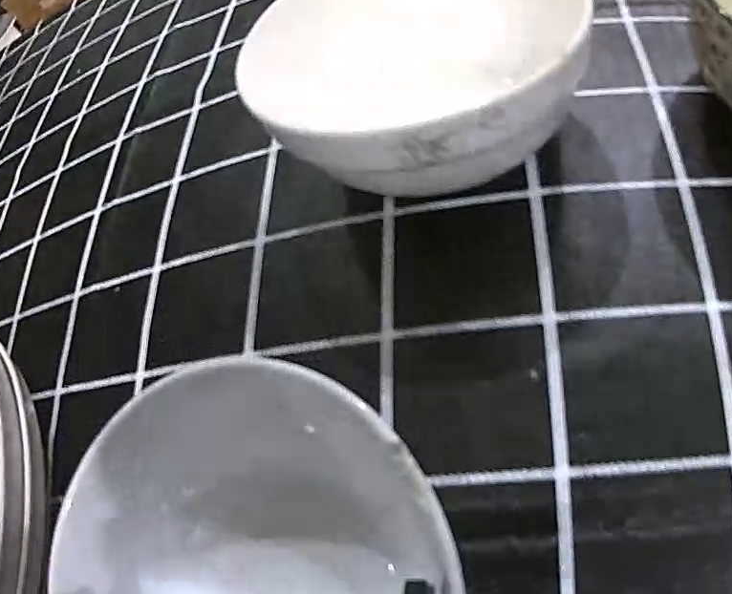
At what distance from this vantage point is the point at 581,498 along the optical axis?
15.2cm

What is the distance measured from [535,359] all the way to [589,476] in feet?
0.132

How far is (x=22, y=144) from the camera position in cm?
37.8

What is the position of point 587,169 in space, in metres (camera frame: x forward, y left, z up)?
(0.200, -0.078, 0.050)

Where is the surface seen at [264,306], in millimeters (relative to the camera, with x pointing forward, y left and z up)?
(222, 39, -3)

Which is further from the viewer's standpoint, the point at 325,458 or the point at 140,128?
the point at 140,128

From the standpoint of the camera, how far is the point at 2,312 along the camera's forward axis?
0.975 feet

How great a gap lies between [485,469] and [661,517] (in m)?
0.055

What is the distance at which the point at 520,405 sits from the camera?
0.561ft

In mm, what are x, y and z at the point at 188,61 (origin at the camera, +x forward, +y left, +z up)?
(327, 109, 148)

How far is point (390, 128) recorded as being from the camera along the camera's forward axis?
0.161 m

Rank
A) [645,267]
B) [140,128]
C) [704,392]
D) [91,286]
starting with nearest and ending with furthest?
1. [704,392]
2. [645,267]
3. [91,286]
4. [140,128]

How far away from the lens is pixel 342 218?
227mm

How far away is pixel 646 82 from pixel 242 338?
0.190 metres

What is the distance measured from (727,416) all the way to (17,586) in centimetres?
28.0

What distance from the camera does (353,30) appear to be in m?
0.228

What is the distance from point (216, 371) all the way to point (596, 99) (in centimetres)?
17.5

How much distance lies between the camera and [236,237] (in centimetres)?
24.3

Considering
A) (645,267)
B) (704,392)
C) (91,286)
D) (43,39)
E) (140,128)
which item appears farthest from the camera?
(43,39)

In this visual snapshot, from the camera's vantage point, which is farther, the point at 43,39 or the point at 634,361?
the point at 43,39

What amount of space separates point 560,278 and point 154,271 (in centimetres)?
17.3

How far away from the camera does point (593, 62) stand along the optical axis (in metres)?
0.224

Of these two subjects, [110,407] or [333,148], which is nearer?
[333,148]
